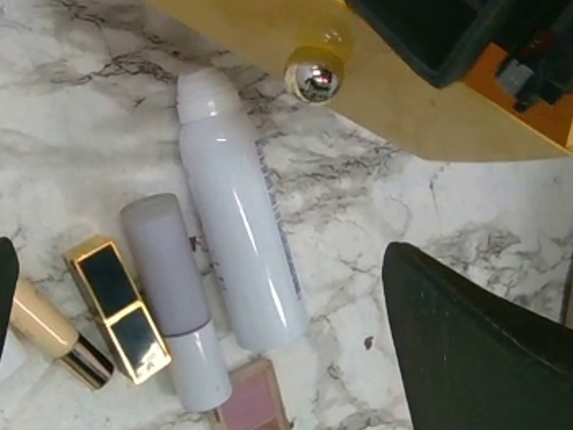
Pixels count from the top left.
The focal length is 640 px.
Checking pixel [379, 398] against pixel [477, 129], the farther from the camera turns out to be pixel [379, 398].
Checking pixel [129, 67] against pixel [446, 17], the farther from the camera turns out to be pixel [129, 67].
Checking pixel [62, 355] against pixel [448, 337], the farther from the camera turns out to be pixel [62, 355].
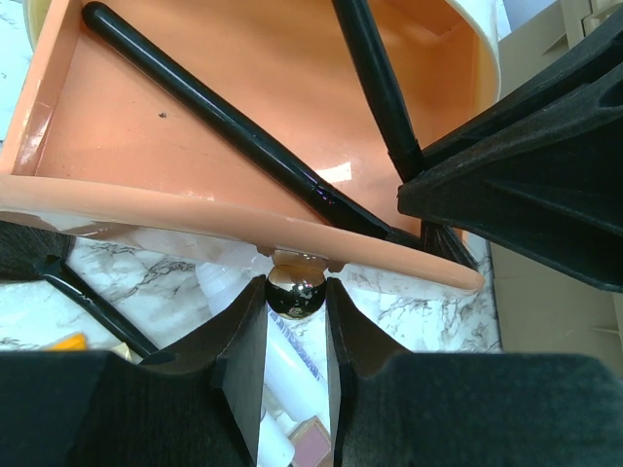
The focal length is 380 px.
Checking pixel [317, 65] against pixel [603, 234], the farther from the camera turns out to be pixel [317, 65].
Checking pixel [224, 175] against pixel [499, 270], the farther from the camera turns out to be pixel [499, 270].
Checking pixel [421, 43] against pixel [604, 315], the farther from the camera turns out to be pixel [604, 315].
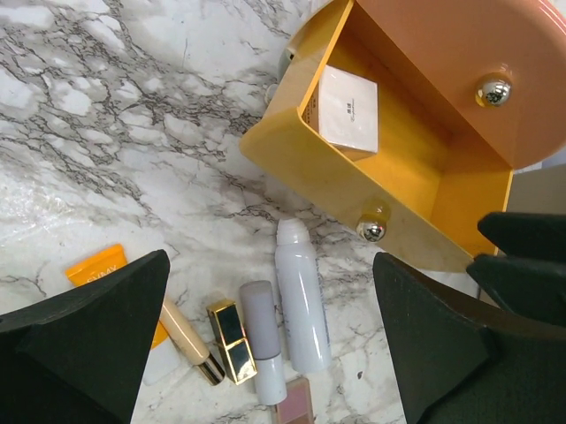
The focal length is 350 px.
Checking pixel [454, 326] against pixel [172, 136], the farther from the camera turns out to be pixel [172, 136].
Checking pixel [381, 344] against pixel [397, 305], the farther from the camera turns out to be pixel [381, 344].
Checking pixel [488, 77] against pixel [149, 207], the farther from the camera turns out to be pixel [149, 207].
